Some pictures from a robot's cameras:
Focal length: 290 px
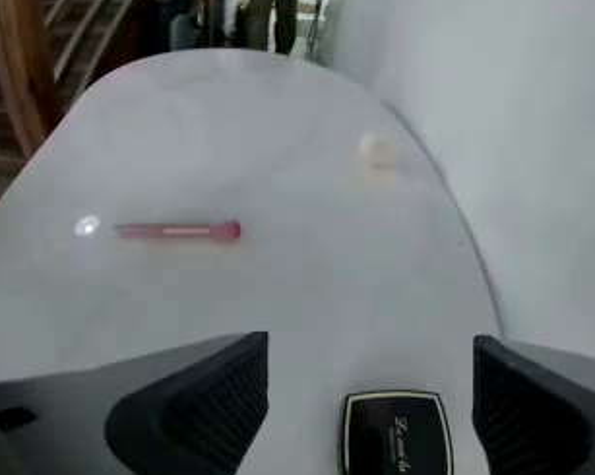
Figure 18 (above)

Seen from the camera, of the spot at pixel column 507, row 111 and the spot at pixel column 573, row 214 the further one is the spot at pixel column 507, row 111.
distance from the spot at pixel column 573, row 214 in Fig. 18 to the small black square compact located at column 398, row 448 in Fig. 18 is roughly two hundred two millimetres
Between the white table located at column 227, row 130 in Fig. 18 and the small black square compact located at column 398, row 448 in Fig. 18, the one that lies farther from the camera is the white table.
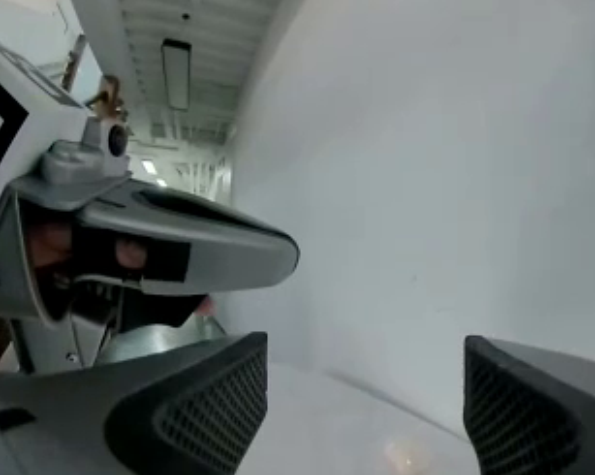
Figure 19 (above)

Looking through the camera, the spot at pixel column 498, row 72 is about two hundred sixty-four millimetres away.
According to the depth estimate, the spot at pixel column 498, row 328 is two hundred eighty-five millimetres from the camera.
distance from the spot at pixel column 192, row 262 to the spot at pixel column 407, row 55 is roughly five hundred millimetres
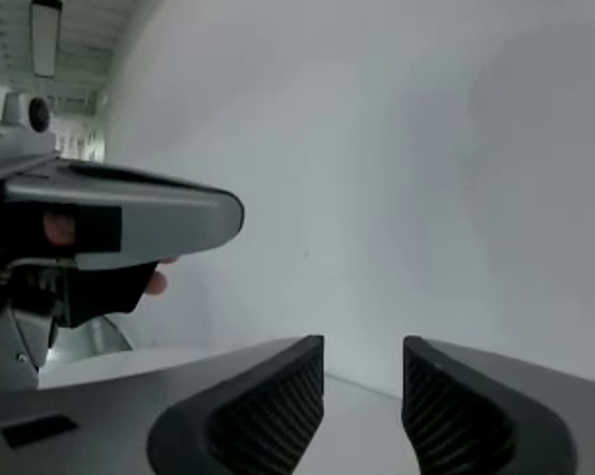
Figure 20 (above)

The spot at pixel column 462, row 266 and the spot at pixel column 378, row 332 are one hundred seventy millimetres apart.
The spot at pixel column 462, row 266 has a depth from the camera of three hundred twelve millimetres.
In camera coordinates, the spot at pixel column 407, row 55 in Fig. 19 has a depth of four hundred twenty-eight millimetres.
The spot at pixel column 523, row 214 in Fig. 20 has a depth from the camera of two hundred forty-nine millimetres.
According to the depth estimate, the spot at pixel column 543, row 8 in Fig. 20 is one hundred eighty-four millimetres from the camera.
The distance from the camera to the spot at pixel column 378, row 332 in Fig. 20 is four hundred twenty-two millimetres.
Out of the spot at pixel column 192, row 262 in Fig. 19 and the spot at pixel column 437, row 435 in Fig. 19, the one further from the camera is the spot at pixel column 437, row 435 in Fig. 19.
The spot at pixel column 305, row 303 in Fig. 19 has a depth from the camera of eight hundred sixty-eight millimetres.
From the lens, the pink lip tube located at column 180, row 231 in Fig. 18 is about two hundred sixty-three millimetres away.
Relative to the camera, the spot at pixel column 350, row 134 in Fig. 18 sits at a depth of four hundred thirteen millimetres.
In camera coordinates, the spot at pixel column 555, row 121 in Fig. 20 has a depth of two hundred seven millimetres.
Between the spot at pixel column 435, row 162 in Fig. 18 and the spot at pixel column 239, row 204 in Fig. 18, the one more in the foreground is the spot at pixel column 239, row 204 in Fig. 18.
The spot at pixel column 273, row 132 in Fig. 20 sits five hundred forty-five millimetres from the camera.
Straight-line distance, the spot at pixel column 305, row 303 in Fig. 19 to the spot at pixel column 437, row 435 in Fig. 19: five hundred forty-six millimetres.
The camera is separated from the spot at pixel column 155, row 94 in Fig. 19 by two thousand eight hundred eighty-one millimetres.
